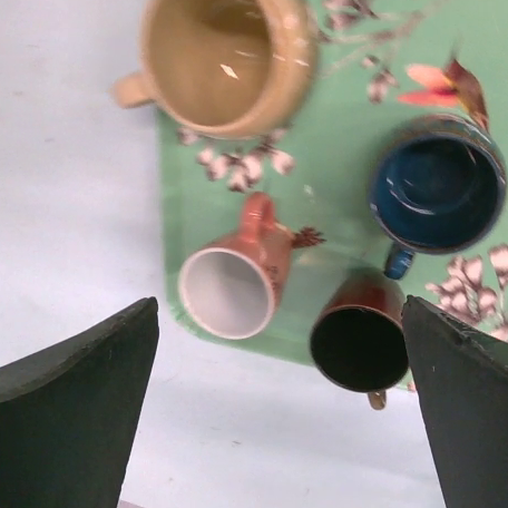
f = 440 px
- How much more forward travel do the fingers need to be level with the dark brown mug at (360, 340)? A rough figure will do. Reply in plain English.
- 75 millimeters or so.
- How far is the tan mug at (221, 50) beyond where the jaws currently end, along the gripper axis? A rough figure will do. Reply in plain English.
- It's 224 millimeters.
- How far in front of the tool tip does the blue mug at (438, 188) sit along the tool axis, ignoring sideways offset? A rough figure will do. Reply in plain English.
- Something like 152 millimeters.
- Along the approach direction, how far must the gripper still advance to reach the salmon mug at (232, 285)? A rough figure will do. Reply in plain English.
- About 109 millimeters.
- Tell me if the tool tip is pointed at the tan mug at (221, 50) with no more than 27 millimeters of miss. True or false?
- False.
